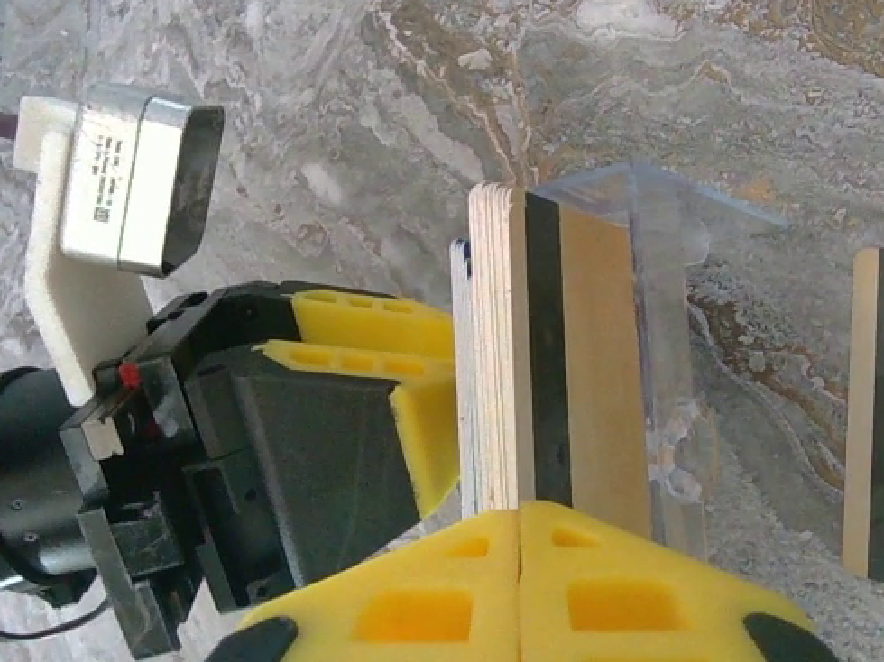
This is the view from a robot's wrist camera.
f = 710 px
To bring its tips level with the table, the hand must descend 13 centimeters.
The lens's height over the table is 20 centimeters.
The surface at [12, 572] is 13 centimeters above the table.
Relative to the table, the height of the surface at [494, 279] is 12 centimeters.
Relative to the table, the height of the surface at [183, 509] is 12 centimeters.
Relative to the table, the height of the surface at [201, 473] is 11 centimeters.
